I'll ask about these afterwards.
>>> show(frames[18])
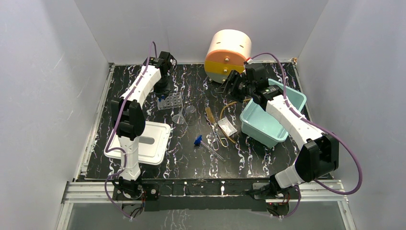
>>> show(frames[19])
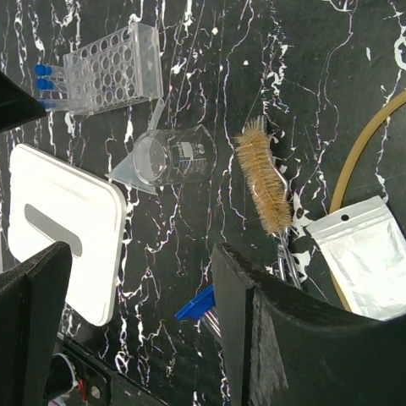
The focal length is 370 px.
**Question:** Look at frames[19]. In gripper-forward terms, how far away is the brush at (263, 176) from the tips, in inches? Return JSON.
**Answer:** {"value_in": 5.1}

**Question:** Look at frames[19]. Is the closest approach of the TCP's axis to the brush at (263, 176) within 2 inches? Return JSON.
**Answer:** {"value": false}

